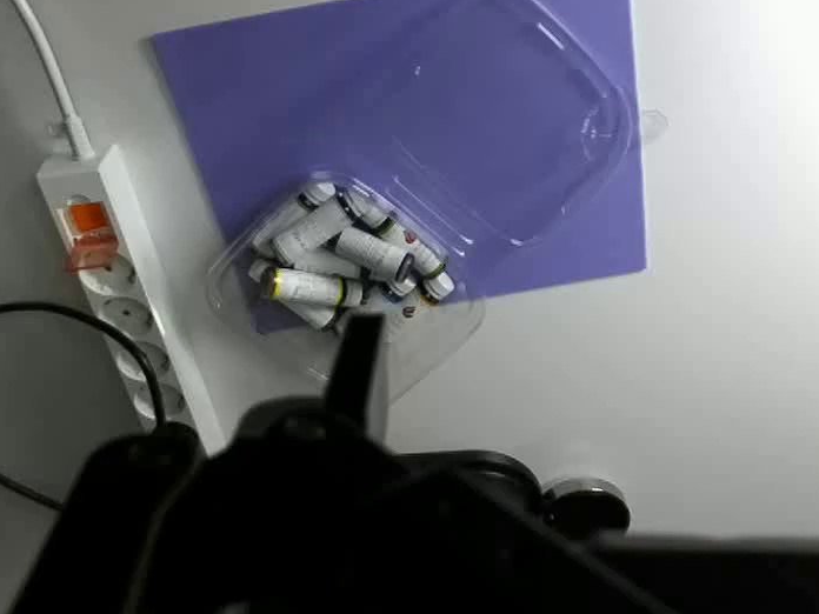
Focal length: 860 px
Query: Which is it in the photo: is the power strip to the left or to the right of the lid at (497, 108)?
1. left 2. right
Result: 1
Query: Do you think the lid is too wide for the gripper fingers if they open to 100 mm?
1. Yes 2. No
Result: 1
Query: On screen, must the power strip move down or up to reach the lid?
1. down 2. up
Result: 2
